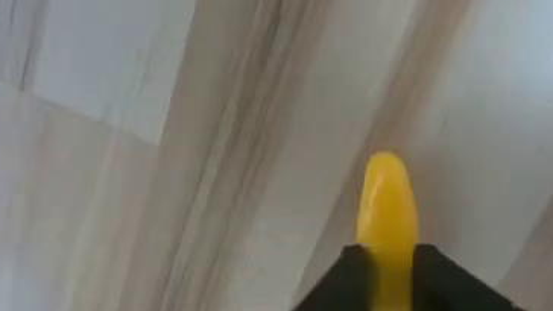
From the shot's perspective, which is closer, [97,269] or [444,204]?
[444,204]

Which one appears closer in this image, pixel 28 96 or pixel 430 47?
pixel 430 47

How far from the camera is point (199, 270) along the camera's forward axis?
127mm

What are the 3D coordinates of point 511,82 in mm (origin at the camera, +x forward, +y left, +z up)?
(95, -48, 15)

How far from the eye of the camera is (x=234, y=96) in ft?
0.367

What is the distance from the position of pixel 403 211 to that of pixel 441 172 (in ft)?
0.040

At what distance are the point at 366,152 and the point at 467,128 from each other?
2.2 cm

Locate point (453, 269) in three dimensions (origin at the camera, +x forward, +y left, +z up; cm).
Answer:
(8.6, -3.3, -2.1)

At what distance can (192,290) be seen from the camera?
129 millimetres

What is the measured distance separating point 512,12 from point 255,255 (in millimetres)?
79

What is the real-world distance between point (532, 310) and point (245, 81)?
84 mm

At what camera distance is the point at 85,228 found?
0.132 meters

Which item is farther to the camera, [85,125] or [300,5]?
[85,125]

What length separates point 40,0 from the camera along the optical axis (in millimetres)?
118

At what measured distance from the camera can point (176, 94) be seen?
11.5 centimetres

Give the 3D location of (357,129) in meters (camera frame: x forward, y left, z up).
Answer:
(0.106, -0.018, 0.006)

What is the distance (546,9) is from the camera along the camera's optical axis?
0.090 metres

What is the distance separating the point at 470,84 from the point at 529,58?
12mm

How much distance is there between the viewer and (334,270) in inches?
3.49

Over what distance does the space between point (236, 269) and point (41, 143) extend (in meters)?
0.056

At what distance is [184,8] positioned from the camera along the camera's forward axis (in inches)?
4.30
